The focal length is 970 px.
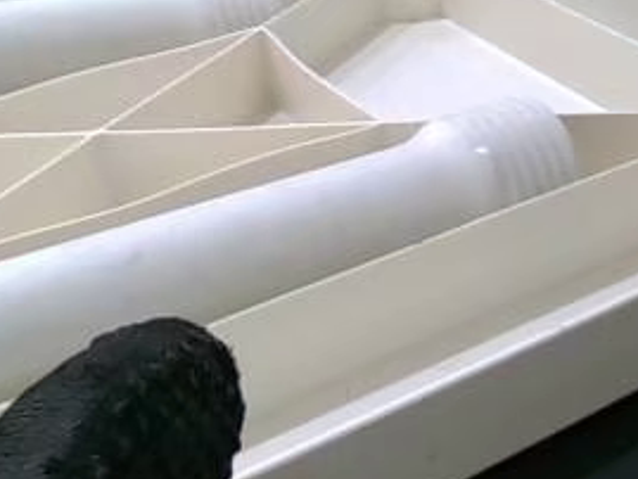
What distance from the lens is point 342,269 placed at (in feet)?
0.72

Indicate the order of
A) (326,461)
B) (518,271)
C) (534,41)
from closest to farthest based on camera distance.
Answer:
(326,461) < (518,271) < (534,41)

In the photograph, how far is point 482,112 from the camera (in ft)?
0.81

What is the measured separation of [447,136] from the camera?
240 mm

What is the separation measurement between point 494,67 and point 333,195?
0.570 feet

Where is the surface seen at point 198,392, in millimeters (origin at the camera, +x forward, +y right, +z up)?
(93, -11, -14)

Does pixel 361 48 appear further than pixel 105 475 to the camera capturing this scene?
Yes

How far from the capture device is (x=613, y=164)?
10.52 inches

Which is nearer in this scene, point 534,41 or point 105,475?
point 105,475

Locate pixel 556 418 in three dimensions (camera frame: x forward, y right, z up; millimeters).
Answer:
(203, 52, -39)

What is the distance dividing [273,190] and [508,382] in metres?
0.07

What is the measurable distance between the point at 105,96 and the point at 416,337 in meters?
0.17

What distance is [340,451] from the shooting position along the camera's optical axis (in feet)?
0.59

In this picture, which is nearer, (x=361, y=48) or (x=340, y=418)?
(x=340, y=418)

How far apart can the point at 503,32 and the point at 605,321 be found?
0.709 feet

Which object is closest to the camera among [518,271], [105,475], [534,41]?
[105,475]

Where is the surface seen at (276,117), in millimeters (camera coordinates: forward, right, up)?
(343, -14, 43)

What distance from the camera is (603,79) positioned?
1.117 ft

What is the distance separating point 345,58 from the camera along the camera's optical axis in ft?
1.26

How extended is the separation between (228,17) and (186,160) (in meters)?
0.08

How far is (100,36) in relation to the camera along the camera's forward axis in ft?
1.15

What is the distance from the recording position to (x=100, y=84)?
339 mm
